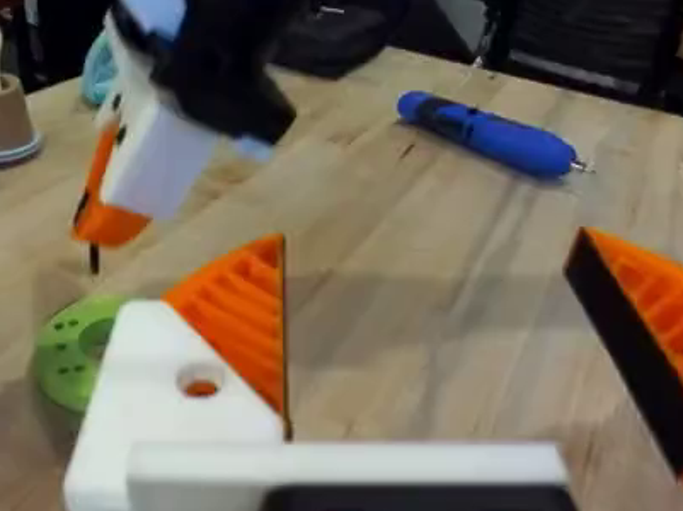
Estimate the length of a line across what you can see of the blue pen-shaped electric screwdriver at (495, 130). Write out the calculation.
Real span ≈ 4.3 cm
Edges: (485, 155), (501, 117)
Span in pixels = sqrt((501 - 485)^2 + (155 - 117)^2) = 41 px
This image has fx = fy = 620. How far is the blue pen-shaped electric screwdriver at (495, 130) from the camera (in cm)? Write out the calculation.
Distance from the camera = focal length * real span / span in pixels = 620 * 4.3 / 41 = 65.0 cm
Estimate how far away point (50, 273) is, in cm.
46.0
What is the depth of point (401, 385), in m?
0.392
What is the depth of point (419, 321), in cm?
44.5
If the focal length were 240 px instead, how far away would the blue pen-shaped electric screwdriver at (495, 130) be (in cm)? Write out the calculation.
Distance from the camera = focal length * real span / span in pixels = 240 * 4.3 / 41 = 25.2 cm
